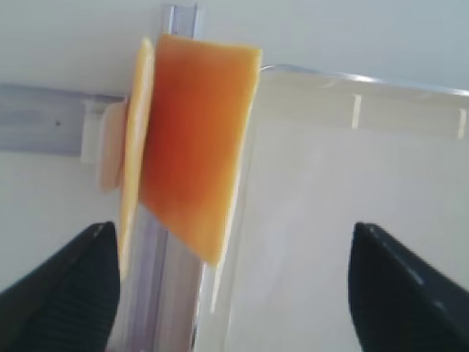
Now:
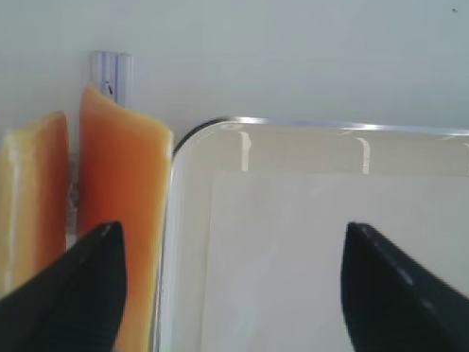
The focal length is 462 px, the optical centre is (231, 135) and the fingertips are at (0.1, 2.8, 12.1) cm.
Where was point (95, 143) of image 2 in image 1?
[172, 81]
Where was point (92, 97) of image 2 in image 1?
[171, 41]
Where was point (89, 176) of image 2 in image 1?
[161, 112]
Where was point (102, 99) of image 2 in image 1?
[185, 40]
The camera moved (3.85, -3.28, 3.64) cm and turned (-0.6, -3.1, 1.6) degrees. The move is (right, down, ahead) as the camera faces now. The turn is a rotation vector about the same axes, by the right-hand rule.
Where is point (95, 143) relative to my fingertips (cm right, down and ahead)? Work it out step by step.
Same point in image 1: (172, 81)
Lens distortion: small
With the camera's turn undone = (172, 81) rotated by (0.6, 3.1, -1.6) degrees = (196, 78)
Disparity in x = 196 - 95 = 101 px
Pixels from centre = 196 - 231 = -35 px
Depth = (focal length × move right - pixels from centre × move ahead) / disparity = (462 × 3.85 - (-35) × 3.64) / 101 = (1778.7 - (-127.4)) / 101 = 1906.1 / 101 = 18.9 cm
Right of the camera = (x - centre x) × depth / focal length = (95 - 231) × 18.9 / 462 = -5.6 cm
Down from the camera = (y - centre y) × depth / focal length = (143 - 135) × 18.9 / 462 = 0.3 cm
From the fingertips = (right, down, depth) - fingertips = (-5.6, 0.3, 18.9) - (0.1, 2.8, 12.1) = (-5.7, -2.5, 6.8) cm
Between the fingers? no
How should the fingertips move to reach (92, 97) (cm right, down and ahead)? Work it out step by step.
Same point in image 1: (171, 41)
Lens distortion: small
With the camera's turn undone = (171, 41) rotated by (0.6, 3.1, -1.6) degrees = (194, 38)
Disparity in x = 194 - 92 = 102 px
Pixels from centre = 194 - 231 = -37 px
Depth = (focal length × move right - pixels from centre × move ahead) / disparity = (462 × 3.85 - (-37) × 3.64) / 102 = (1778.7 - (-134.68)) / 102 = 1913.38 / 102 = 18.8 cm
Right of the camera = (x - centre x) × depth / focal length = (92 - 231) × 18.8 / 462 = -5.7 cm
Down from the camera = (y - centre y) × depth / focal length = (97 - 135) × 18.8 / 462 = -1.5 cm
From the fingertips = (right, down, depth) - fingertips = (-5.7, -1.5, 18.8) - (0.1, 2.8, 12.1) = (-5.8, -4.3, 6.7) cm
Between the fingers? no
